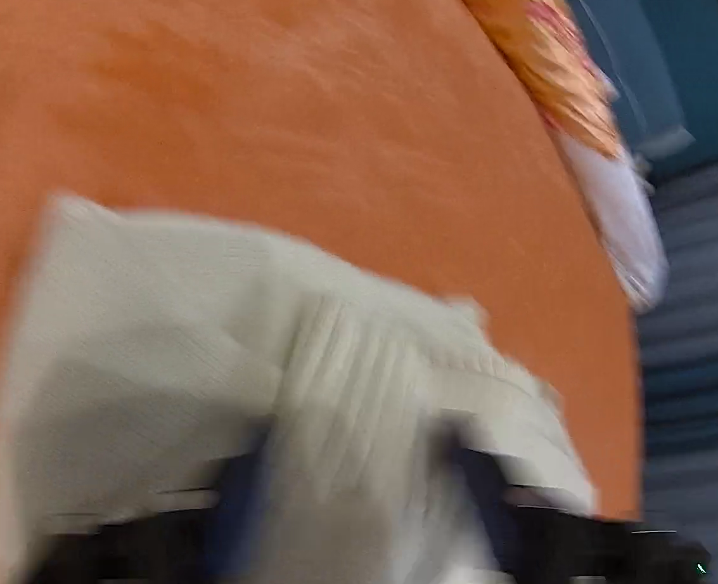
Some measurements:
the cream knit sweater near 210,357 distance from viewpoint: 12 cm
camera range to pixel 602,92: 79 cm
